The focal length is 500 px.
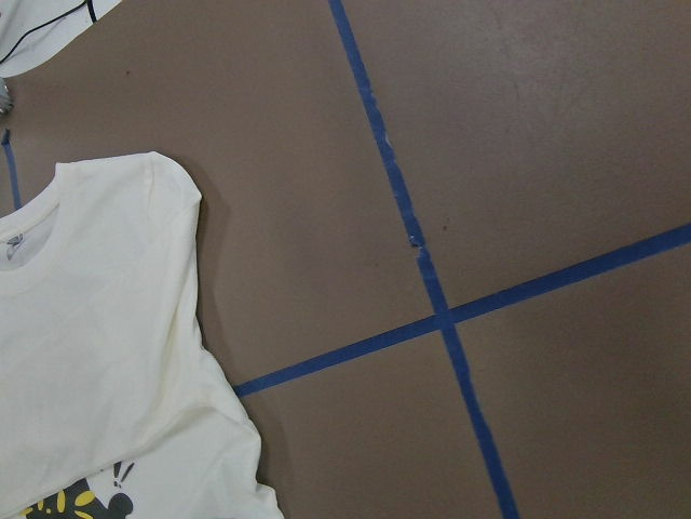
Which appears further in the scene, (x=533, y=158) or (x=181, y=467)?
(x=181, y=467)

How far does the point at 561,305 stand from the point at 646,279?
0.156 feet

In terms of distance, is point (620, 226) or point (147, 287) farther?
point (147, 287)

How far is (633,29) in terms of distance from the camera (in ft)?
0.991

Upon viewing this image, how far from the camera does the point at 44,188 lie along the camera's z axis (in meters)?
0.517

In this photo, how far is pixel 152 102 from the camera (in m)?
0.466

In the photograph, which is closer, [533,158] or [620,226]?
[620,226]

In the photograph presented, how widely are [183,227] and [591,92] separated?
31.8 centimetres

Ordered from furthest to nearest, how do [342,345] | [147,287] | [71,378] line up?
[71,378]
[147,287]
[342,345]

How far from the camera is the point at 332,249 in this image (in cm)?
37.3

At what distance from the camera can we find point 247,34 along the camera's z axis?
1.398ft

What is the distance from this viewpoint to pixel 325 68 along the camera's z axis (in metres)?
0.391

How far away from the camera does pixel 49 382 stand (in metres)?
0.482

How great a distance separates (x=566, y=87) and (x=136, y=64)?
38.6 cm

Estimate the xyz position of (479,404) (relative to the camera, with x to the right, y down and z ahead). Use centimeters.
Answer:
(8.5, 9.3, 31.8)

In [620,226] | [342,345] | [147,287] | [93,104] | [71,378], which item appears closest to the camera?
[620,226]

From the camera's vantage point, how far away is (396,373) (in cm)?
34.2

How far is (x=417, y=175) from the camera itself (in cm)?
35.0

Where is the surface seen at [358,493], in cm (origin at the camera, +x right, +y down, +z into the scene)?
(0.8, 16.3, 34.5)

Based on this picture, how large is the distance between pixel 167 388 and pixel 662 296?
36.5 cm

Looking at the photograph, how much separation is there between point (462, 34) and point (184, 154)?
0.831 feet

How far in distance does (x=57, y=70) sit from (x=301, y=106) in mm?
311

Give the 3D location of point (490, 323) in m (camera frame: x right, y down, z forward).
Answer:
(0.092, 0.042, 0.320)
